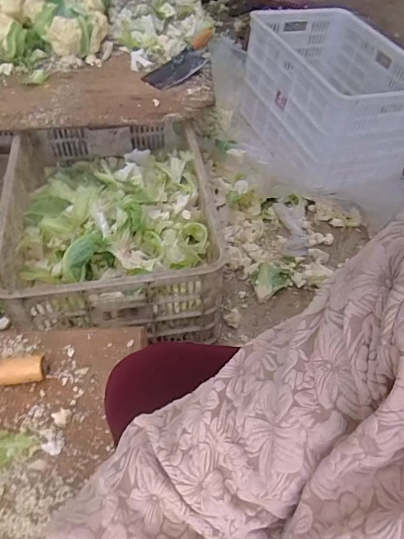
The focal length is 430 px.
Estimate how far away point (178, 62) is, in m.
1.132
